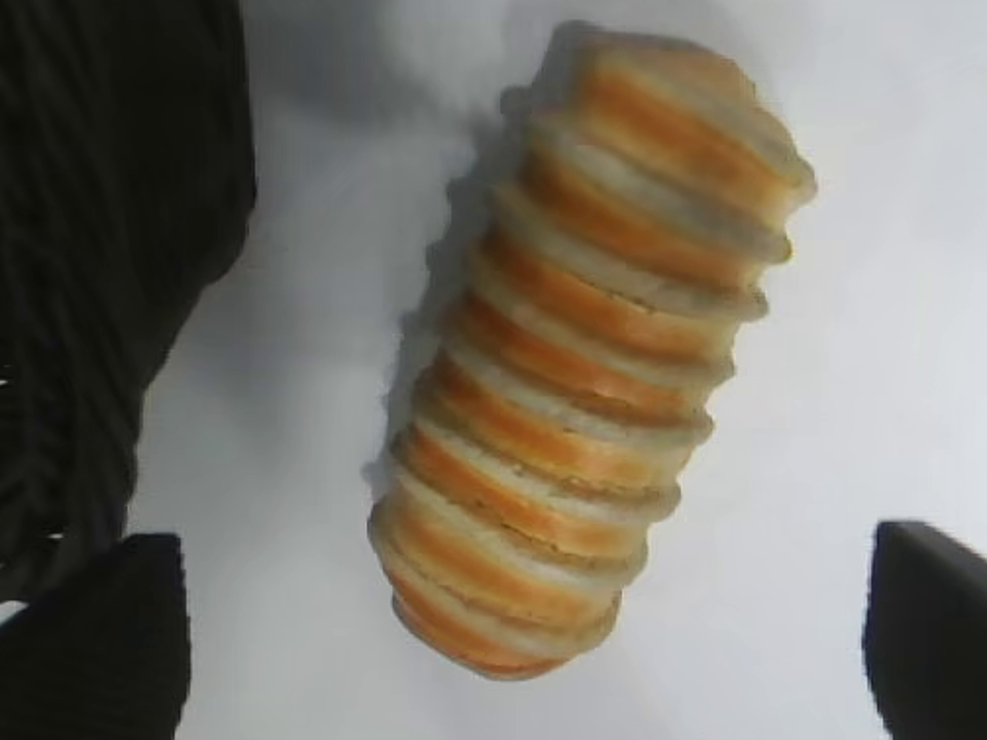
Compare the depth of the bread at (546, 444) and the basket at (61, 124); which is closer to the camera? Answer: Going with the basket.
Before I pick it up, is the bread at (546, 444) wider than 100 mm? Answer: No.
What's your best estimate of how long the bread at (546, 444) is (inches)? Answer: That's around 6 in.
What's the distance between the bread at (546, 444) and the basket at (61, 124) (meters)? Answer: The distance is about 0.12 m.
